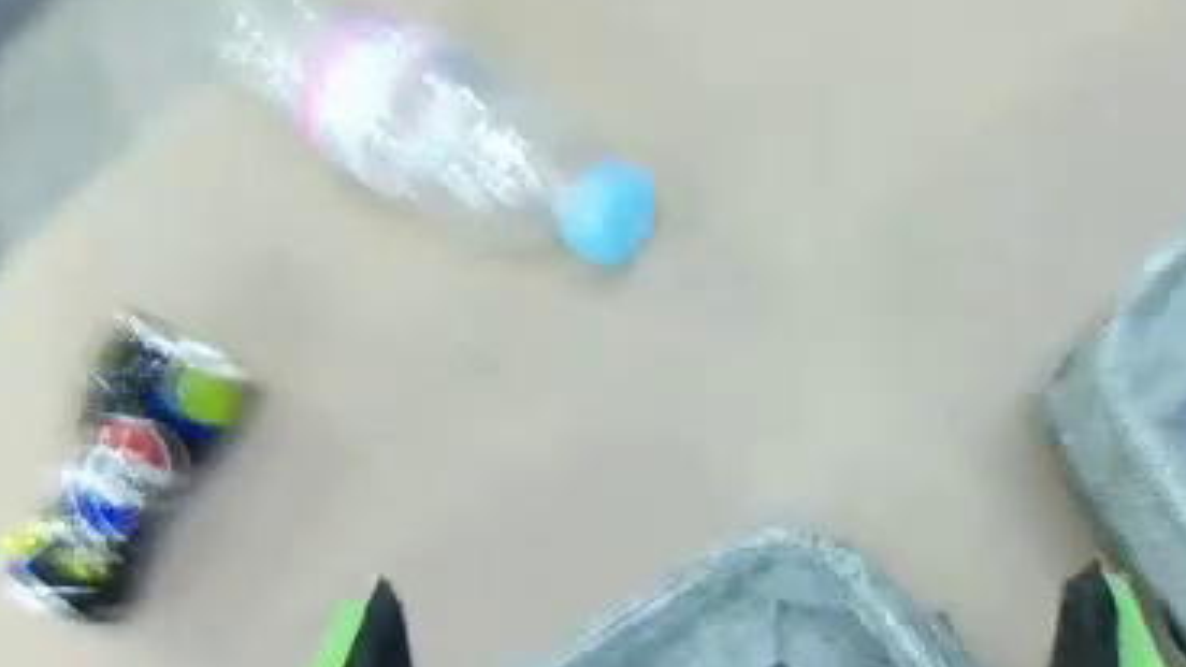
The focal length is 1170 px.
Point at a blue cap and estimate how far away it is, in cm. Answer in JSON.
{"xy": [607, 207], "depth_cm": 35.8}
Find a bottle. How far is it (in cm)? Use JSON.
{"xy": [401, 104], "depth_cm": 37.0}
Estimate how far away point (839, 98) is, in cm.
38.7
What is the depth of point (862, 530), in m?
0.357
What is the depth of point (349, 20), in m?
0.380
